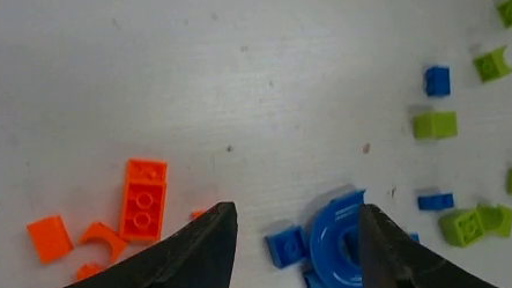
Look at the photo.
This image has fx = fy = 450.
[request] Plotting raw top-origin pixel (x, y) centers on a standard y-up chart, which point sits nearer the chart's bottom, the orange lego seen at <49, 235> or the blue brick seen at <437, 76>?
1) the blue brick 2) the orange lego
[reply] 1) the blue brick
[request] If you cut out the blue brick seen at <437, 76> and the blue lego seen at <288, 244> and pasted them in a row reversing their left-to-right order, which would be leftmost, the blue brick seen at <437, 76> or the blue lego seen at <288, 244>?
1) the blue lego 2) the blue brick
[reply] 2) the blue brick
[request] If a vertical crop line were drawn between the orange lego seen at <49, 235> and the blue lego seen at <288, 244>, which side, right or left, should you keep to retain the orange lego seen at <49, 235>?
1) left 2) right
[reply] 1) left
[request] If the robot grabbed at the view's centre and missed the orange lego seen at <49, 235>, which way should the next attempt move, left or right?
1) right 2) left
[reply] 2) left
